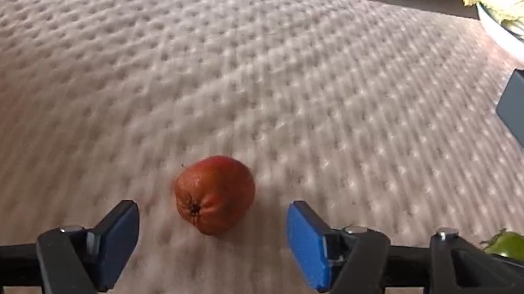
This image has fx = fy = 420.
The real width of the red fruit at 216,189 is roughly 4 cm.
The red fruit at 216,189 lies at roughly 17 cm from the camera.
